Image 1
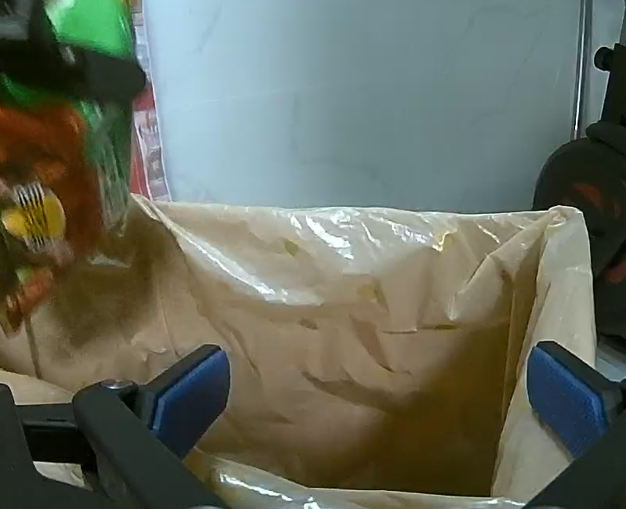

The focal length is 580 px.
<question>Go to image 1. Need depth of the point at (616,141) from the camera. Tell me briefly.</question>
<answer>Around 109 centimeters.</answer>
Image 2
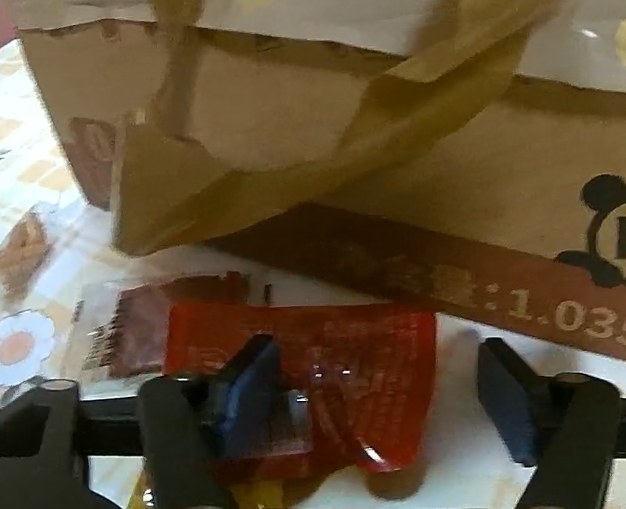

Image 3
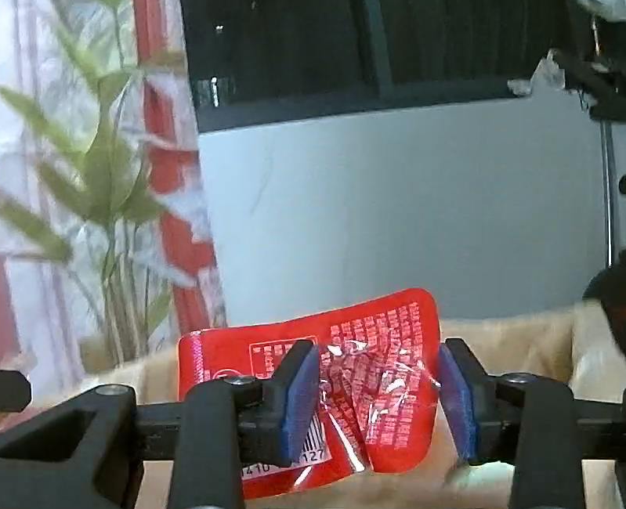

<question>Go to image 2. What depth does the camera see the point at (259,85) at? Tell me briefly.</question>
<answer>About 14 centimeters from the camera.</answer>
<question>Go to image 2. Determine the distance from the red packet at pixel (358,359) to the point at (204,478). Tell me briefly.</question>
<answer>About 9 centimeters, straight-line.</answer>
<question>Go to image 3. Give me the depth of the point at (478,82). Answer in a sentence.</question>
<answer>Its depth is about 154 centimeters.</answer>
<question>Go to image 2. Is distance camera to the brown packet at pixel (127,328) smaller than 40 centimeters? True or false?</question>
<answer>True</answer>
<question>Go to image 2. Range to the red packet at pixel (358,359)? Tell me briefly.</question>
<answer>16 centimeters, roughly.</answer>
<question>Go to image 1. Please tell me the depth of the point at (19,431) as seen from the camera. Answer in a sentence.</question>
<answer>It's about 8 centimeters away.</answer>
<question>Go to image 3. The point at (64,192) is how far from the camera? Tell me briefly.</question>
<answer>About 75 centimeters from the camera.</answer>
